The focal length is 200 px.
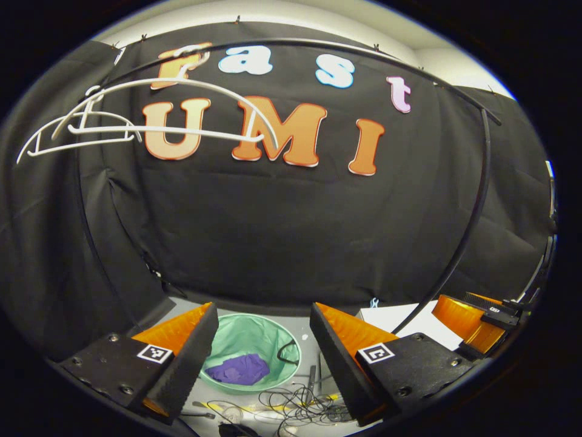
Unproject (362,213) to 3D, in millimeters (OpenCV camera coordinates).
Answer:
(333, -27, 850)

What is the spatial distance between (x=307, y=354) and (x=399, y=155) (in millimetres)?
1286

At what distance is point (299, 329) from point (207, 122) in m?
1.393

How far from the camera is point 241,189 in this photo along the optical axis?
803 mm

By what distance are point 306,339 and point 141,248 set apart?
3.889 ft

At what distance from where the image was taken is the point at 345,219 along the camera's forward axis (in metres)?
0.860

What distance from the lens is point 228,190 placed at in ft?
2.636

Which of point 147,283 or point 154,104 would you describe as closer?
point 154,104

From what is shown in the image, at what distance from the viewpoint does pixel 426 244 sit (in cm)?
90.3

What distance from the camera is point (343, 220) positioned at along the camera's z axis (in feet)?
2.828

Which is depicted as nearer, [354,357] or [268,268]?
[354,357]

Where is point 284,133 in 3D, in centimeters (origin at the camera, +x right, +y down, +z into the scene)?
(-1.6, -37.2, 68.0)

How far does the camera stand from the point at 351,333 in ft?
0.334

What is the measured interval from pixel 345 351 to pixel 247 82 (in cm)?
85.0

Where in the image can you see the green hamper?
[248,331]

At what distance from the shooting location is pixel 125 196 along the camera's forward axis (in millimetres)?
710

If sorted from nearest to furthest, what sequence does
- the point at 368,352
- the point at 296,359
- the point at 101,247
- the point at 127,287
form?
the point at 368,352, the point at 296,359, the point at 101,247, the point at 127,287

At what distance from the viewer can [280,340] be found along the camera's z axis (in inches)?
23.99
